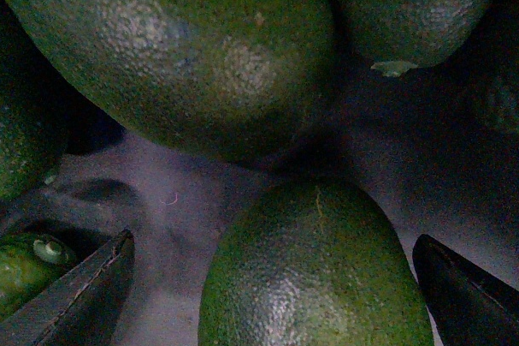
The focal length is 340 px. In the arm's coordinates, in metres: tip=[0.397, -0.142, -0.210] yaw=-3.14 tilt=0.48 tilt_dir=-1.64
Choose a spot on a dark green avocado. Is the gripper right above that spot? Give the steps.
Dark green avocado: at (314, 284)
Going straight down, the gripper lands at: (272, 244)
Offset right in the image ≈ 0.004 m
Offset up in the image ≈ 0.001 m
Image right, in the arm's axes = (cos(yaw), sin(yaw)) = (cos(-3.14), sin(-3.14)) = (-1.000, -0.002)
Image up, in the arm's axes = (-sin(yaw), cos(yaw)) = (0.002, -1.000)
Move = offset right × image right + offset up × image up = 0.004 × (-1.000, -0.002) + 0.001 × (0.002, -1.000) = (-0.004, -0.001) m
Goal = tip + move = (0.397, -0.142) + (-0.004, -0.001) = (0.393, -0.143) m
Length of the move = √((-0.004)² + (-0.001)²) = 0.004 m
Lined up (within 0.02 m)? 0.004 < 0.02, so yes
